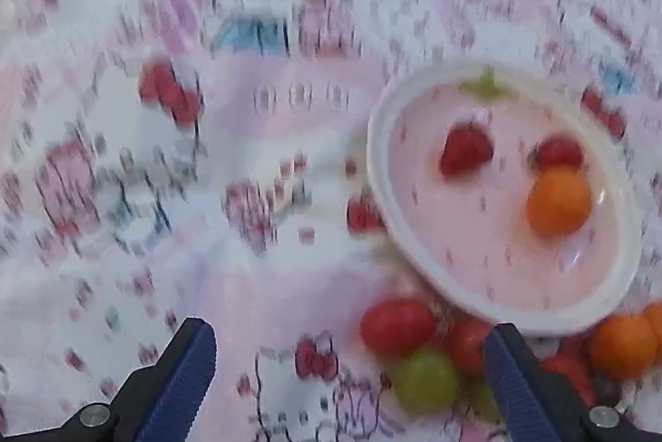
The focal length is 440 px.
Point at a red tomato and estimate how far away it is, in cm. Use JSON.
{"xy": [394, 326], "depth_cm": 19.2}
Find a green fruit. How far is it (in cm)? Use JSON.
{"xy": [425, 384], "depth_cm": 18.3}
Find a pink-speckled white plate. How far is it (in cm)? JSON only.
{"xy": [465, 233], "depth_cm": 25.3}
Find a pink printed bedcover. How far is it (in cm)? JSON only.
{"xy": [146, 143], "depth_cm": 22.0}
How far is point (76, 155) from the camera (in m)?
0.207
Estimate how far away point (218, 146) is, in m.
0.239
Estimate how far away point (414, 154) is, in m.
0.268
